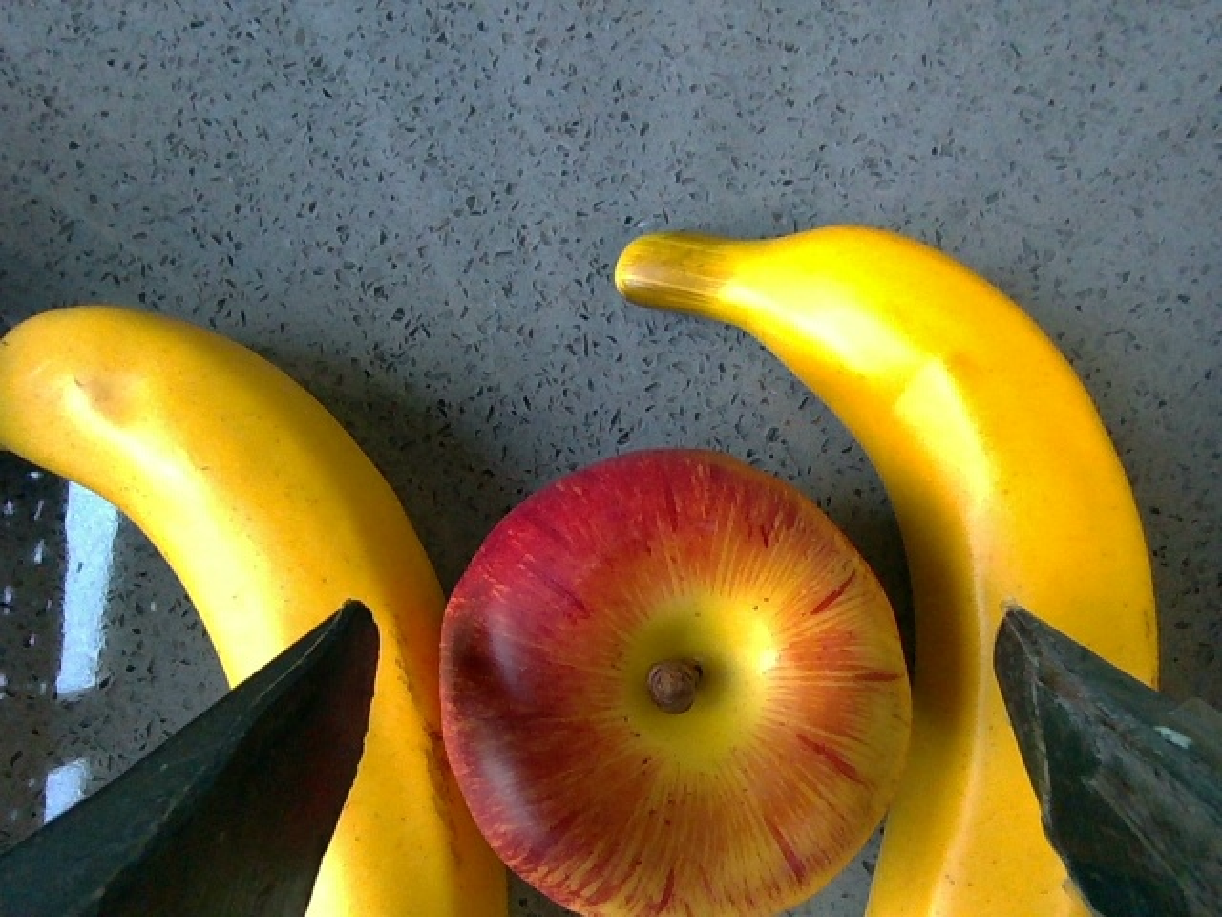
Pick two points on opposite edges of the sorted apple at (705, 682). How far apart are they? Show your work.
Actual size ≈ 6.6 cm
Edge pixels: (442, 682), (907, 682)
Size in pixels = 907 - 442 = 465 px
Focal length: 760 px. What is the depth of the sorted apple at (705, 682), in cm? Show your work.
Depth = focal length · actual size / size in pixels = 760 · 6.6 / 465 = 10.8 cm
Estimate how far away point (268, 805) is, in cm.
7.5
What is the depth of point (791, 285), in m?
0.152
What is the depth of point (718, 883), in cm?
9.6
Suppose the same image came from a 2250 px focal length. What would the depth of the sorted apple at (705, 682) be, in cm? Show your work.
Depth = focal length · actual size / size in pixels = 2250 · 6.6 / 465 = 31.9 cm
